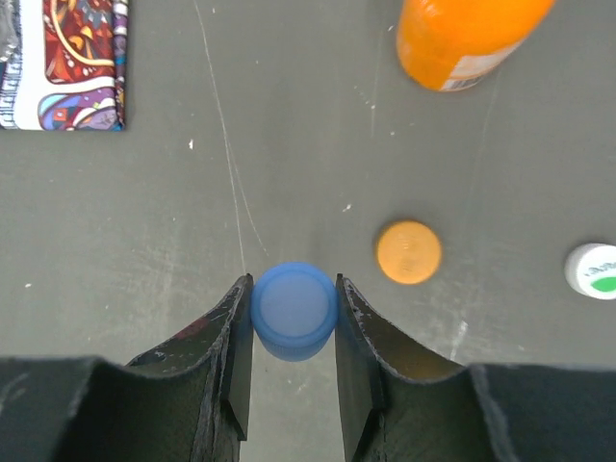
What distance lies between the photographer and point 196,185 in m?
0.255

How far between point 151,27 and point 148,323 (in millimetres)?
204

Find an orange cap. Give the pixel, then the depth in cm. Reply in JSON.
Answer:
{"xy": [409, 251], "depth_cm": 23.0}

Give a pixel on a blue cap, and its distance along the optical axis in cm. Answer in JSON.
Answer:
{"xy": [294, 310], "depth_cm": 12.4}

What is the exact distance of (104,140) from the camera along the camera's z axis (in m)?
0.261

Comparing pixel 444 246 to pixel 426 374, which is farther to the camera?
pixel 444 246

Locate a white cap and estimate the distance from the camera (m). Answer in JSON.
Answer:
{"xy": [595, 271], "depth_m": 0.219}

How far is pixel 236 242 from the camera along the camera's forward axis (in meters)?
0.253

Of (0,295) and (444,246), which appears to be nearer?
(444,246)

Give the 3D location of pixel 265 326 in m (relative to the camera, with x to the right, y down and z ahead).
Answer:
(-0.014, 0.030, 0.121)

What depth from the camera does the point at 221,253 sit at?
25.5cm

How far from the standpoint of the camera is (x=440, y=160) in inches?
9.27

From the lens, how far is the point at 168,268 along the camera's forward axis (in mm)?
260

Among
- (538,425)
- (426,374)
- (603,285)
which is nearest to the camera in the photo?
(538,425)

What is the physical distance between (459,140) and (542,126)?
1.95 inches

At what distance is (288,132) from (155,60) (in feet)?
0.345

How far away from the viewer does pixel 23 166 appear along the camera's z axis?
26.9 cm

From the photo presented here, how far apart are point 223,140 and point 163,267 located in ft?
0.317

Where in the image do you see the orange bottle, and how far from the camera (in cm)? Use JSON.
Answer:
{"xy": [462, 39], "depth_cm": 16.7}

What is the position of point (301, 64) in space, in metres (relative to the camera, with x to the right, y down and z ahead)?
(-0.004, -0.110, 0.243)

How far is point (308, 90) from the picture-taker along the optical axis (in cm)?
24.3
